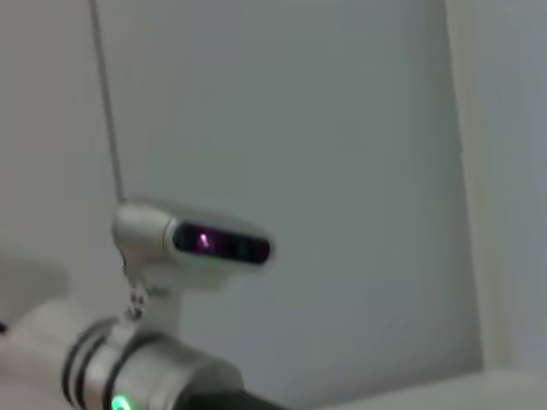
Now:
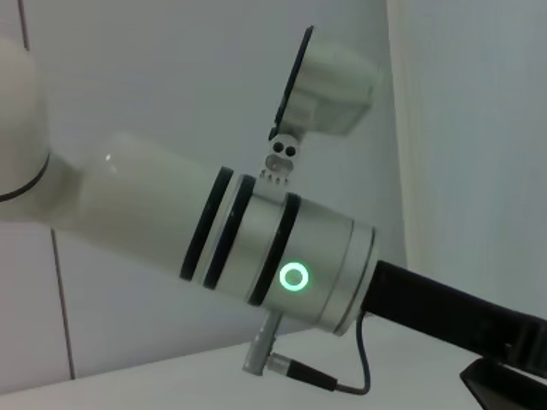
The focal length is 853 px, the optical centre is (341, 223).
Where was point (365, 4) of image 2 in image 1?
[438, 81]
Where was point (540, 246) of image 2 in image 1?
out of view
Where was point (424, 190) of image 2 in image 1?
[504, 261]
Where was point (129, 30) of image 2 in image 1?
[212, 119]
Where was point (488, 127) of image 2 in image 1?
out of view
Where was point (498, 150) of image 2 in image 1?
out of view
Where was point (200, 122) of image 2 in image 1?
[280, 203]
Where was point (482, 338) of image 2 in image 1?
moved
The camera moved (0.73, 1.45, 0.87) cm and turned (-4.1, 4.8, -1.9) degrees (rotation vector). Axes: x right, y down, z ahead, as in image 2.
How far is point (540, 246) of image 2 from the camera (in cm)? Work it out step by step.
Same point in image 1: out of view, so can't triangulate
Estimated depth: about 81.0 cm
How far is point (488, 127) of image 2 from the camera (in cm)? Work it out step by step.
Same point in image 1: out of view, so can't triangulate
Estimated depth: about 84.6 cm
